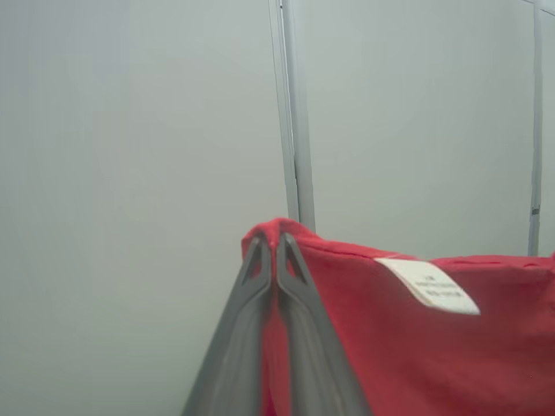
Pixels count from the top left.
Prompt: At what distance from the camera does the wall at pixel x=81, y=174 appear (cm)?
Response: 50.1 cm

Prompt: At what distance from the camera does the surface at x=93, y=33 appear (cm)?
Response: 49.3 cm

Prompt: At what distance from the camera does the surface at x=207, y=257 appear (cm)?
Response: 60.3 cm

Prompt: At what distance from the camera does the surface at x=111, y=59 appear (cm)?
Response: 51.0 cm

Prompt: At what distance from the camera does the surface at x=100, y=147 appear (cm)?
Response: 51.3 cm

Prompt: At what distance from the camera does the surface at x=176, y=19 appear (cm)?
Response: 54.7 cm

